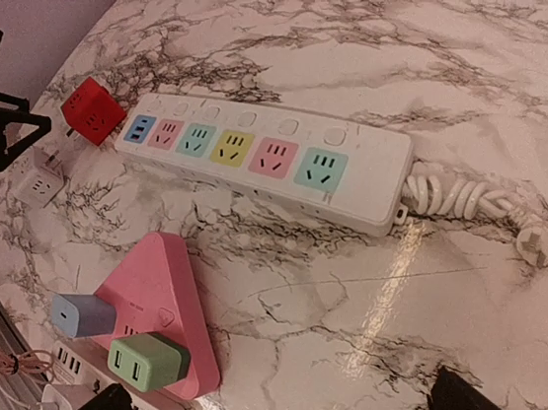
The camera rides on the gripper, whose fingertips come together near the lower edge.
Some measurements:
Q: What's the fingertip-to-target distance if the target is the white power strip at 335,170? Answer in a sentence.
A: I estimate 19.0 centimetres.
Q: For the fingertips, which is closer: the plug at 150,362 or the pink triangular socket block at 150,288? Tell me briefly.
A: Looks like the plug.
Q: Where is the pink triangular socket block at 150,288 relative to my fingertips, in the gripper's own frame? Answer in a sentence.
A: You'd move 9.7 centimetres left, 6.2 centimetres down and 14.9 centimetres forward.
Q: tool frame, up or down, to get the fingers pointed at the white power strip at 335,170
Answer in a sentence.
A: To aim directly at the white power strip at 335,170, the end effector must shift, in its own frame, up.
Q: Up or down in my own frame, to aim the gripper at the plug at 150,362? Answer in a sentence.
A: In gripper coordinates, pointing straight at the plug at 150,362 requires the gripper to move down.
